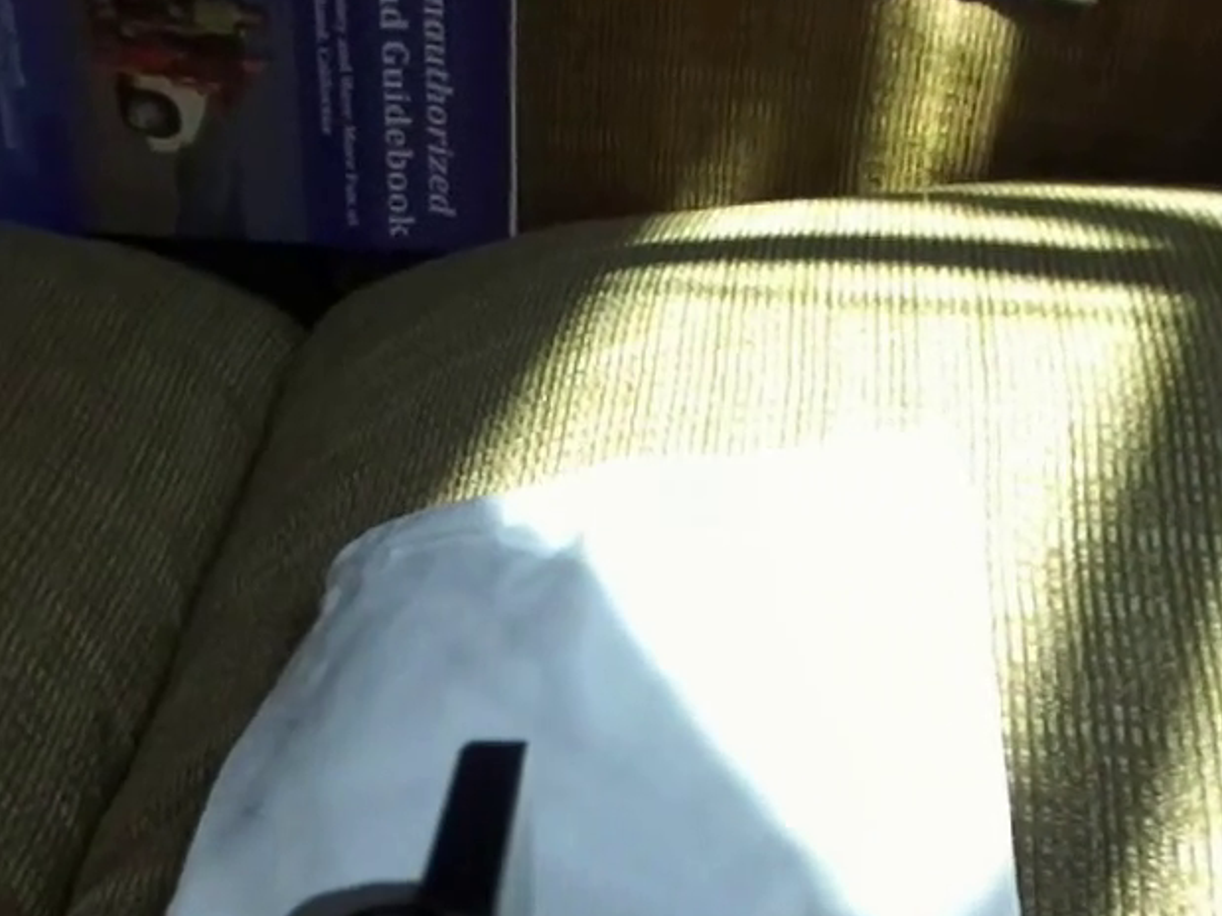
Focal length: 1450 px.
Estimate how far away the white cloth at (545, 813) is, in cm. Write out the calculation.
Actual span ≈ 17.9 cm
Edge pixels: (194, 843), (1003, 776)
Span in the image = √((1003 − 194)² + (843 − 776)²) = 812 px
Distance = focal length × actual span ÷ span in the image = 1450 × 17.9 ÷ 812 = 32.0 cm
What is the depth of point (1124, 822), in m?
0.32
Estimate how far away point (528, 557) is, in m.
0.35
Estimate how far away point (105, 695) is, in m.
0.43
